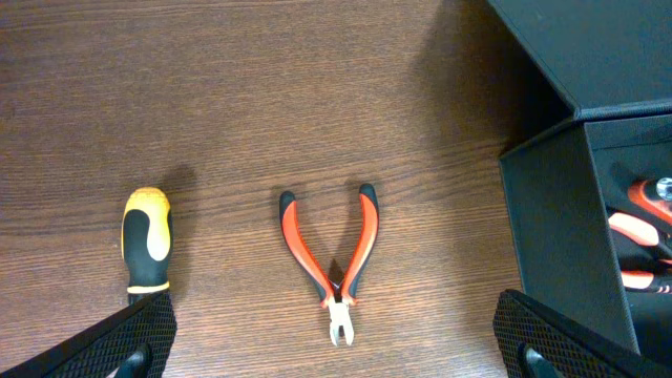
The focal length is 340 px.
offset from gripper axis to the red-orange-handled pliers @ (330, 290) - Left by 0.4 centimeters / down by 8.7 centimeters.
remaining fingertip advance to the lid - 15.7 centimeters.
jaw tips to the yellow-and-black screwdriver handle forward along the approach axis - 11.0 centimeters.
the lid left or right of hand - Right.
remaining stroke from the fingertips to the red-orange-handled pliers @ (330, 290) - 10.3 centimeters.
